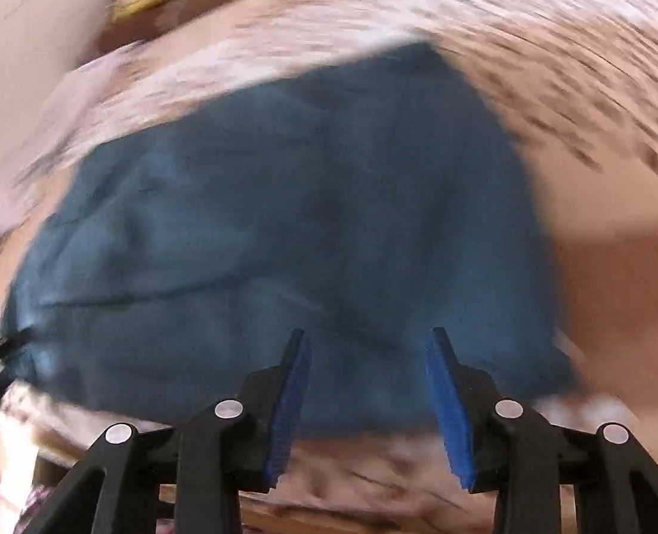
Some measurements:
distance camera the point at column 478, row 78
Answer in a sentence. The camera is 31.3 cm from the point at column 478, row 78.
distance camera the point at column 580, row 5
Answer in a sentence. The camera is 32.8 cm from the point at column 580, row 5.
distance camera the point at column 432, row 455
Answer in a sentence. The camera is 18.9 cm from the point at column 432, row 455.
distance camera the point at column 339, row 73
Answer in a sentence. The camera is 31.7 cm from the point at column 339, row 73.
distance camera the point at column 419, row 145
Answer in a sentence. The camera is 24.4 cm from the point at column 419, row 145.
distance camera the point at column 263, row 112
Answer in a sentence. The camera is 30.1 cm from the point at column 263, row 112.
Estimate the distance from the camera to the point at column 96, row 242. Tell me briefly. About 32.6 cm.
